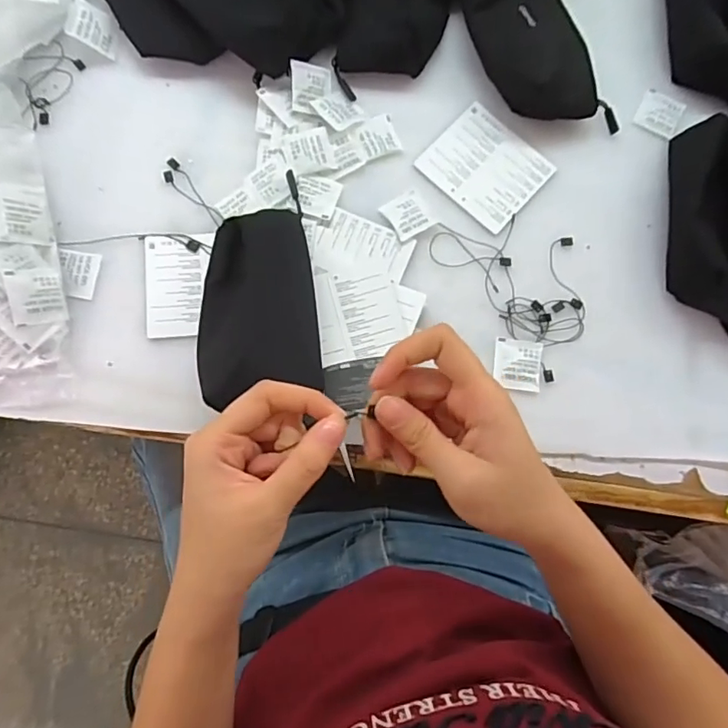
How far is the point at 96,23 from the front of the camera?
47.7 cm

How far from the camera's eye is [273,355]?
1.145 feet

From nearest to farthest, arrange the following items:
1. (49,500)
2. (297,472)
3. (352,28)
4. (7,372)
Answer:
(297,472) < (7,372) < (352,28) < (49,500)

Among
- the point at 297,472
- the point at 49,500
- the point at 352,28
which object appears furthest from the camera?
the point at 49,500

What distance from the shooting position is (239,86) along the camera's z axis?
1.597ft

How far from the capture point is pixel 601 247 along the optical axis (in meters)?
0.467

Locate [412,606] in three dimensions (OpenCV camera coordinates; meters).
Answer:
(0.032, 0.161, 0.345)

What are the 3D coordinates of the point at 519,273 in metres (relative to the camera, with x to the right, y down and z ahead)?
(0.137, -0.080, 0.458)

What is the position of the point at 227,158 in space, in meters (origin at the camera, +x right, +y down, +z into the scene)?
(-0.123, -0.186, 0.469)

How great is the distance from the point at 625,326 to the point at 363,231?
0.243 m

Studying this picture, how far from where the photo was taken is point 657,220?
468 millimetres

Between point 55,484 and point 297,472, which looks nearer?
point 297,472

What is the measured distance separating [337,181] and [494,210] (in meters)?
0.144

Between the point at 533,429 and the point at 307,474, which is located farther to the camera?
the point at 533,429

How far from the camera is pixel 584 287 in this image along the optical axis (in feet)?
1.492

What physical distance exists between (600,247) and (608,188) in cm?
6.1

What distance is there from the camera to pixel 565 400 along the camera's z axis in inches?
17.39

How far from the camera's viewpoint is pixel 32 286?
0.414 meters

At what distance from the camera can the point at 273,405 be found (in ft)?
0.869

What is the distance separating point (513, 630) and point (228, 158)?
1.439ft

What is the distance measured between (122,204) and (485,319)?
333mm

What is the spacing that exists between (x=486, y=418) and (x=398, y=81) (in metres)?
0.380

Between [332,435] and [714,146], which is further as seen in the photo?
[714,146]
